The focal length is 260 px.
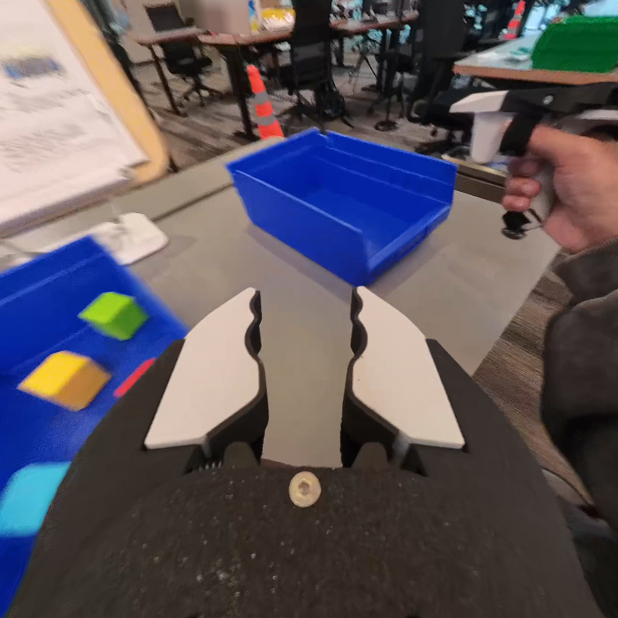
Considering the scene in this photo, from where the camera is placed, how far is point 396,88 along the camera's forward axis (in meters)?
3.062

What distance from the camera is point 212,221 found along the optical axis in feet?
1.645

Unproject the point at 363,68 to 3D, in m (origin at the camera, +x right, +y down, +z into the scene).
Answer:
(0.917, -4.051, 4.360)

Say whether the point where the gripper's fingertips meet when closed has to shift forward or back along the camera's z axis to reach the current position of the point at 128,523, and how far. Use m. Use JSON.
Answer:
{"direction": "back", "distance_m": 0.099}

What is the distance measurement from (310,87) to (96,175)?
9.771 feet

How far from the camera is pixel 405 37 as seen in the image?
314.8 cm

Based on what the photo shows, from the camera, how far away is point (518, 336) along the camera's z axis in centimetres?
109.9

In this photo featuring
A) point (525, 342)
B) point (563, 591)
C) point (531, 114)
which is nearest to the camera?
point (563, 591)

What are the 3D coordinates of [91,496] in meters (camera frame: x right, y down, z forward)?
(-0.043, 0.037, 0.051)

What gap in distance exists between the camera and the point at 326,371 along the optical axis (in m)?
0.289

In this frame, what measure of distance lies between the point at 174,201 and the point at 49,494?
0.535 meters

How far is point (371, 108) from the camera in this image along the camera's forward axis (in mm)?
3076

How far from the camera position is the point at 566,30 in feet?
3.135

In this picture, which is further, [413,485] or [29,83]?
[29,83]

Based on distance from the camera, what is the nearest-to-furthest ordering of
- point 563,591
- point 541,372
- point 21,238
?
1. point 563,591
2. point 21,238
3. point 541,372

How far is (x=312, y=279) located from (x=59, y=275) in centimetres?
30.8

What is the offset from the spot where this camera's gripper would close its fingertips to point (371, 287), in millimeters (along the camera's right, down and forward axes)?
(89, -21, 221)

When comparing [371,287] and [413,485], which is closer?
[413,485]

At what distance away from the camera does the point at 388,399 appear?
0.232ft

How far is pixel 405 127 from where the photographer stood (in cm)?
271.0

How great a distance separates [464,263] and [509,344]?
0.944 meters

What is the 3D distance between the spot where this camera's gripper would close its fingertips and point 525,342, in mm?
1307

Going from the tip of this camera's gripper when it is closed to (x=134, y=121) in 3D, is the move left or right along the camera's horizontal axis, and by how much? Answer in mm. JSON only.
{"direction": "left", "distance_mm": 243}

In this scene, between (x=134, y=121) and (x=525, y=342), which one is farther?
(x=525, y=342)

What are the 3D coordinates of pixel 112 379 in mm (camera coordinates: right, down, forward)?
(-227, 81, 300)

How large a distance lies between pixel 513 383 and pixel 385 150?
101.0cm

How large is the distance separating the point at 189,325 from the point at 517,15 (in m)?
5.683
